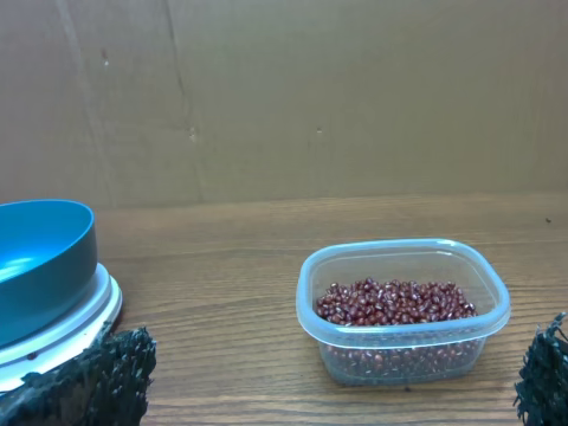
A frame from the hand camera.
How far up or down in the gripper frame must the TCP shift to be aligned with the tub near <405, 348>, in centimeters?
11.7 cm down

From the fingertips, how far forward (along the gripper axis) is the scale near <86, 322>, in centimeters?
roughly 19.1 cm

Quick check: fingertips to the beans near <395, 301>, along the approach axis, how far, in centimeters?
roughly 18.8 cm

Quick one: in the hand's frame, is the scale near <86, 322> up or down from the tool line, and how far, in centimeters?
15.7 cm down

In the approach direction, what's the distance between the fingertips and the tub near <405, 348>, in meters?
roughly 0.122 m

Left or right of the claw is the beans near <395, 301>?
right

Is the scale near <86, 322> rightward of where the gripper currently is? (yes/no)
no

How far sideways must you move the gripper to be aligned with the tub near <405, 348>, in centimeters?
4.1 cm right

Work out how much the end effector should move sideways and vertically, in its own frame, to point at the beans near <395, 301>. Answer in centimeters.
4.3 cm right, then 12.9 cm down

